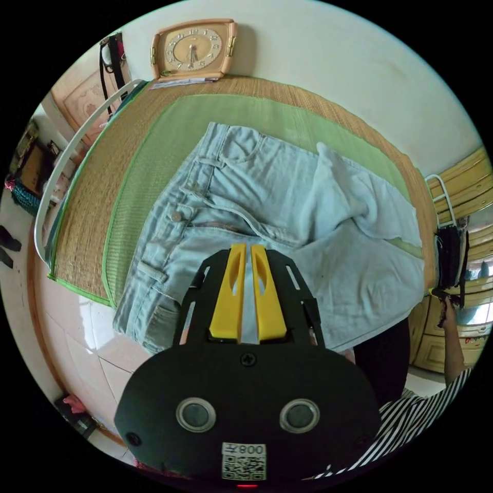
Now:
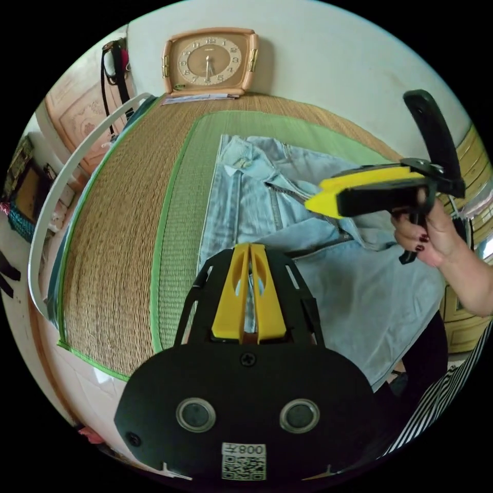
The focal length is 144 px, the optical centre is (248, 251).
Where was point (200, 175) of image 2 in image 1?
[152, 153]
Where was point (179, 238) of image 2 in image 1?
[128, 197]
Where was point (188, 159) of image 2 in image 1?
[150, 141]
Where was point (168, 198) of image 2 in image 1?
[129, 171]
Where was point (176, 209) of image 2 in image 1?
[132, 178]
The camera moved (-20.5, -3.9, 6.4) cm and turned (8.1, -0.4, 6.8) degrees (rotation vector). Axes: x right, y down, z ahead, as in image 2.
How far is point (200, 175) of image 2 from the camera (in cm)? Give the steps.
Same point in image 1: (152, 153)
Lens distortion: too large to triangulate
Depth ≈ 28.8 cm
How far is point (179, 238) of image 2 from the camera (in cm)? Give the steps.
Same point in image 1: (128, 197)
Lens distortion: too large to triangulate
Depth ≈ 24.0 cm
